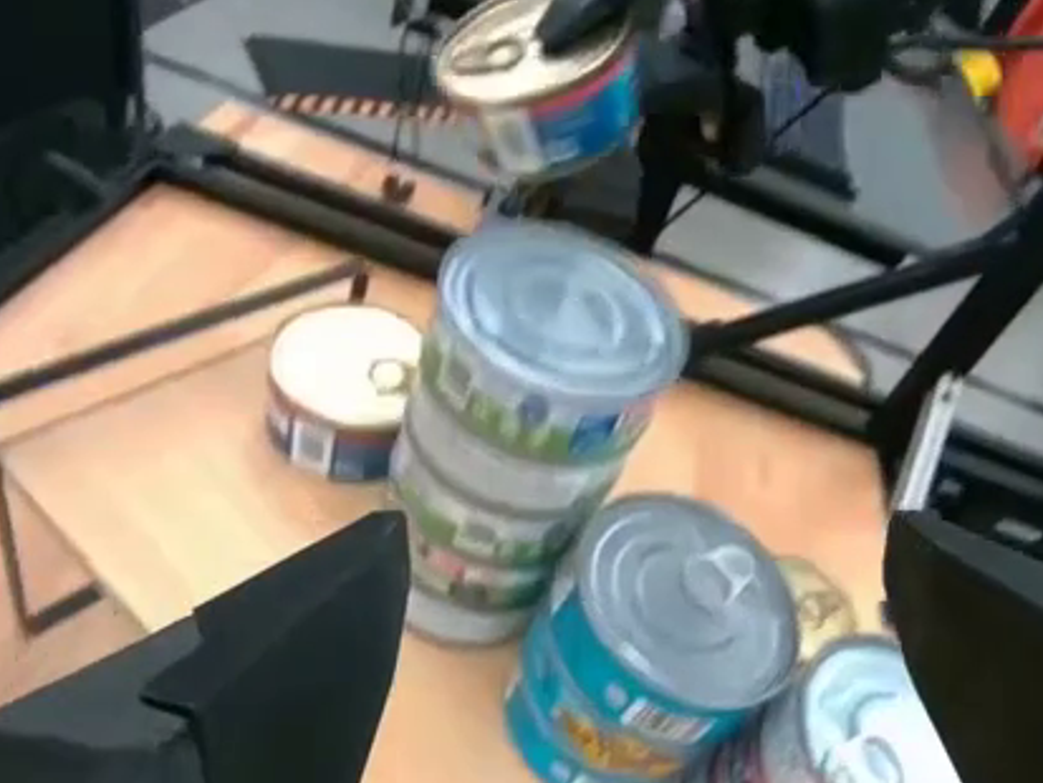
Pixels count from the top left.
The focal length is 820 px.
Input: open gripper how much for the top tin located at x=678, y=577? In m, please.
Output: 0.086 metres
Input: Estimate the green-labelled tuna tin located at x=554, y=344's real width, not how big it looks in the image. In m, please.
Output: 0.077 metres
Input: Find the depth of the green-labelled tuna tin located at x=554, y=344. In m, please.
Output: 0.264 metres
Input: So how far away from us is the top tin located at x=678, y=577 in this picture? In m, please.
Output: 0.298 metres
